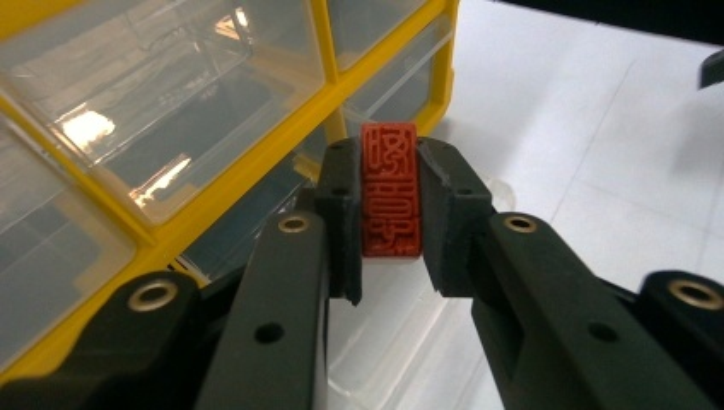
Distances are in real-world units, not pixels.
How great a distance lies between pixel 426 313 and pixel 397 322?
2.0cm

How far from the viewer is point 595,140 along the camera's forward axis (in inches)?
12.57

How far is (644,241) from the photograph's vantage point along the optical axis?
0.26m

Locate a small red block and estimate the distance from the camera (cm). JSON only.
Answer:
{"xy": [390, 188], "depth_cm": 10.8}

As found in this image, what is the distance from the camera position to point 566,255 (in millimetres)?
69

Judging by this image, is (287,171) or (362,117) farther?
(287,171)

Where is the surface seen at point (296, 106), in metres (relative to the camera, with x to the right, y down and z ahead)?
(-0.033, -0.050, 0.189)

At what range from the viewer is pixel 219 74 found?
0.487 feet

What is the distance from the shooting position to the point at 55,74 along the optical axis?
0.339 feet

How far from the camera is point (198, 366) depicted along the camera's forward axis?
0.07 meters

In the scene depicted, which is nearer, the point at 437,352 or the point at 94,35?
the point at 94,35

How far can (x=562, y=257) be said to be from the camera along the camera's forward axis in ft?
0.23

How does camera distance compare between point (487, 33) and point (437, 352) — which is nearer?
point (437, 352)

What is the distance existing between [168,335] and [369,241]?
0.197 ft

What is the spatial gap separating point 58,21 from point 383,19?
0.16 m

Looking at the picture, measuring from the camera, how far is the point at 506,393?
0.07m

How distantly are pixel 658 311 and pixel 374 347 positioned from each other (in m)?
0.19

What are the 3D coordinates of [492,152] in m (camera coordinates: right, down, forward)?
(0.115, -0.045, 0.320)

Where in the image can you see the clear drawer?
(410,342)
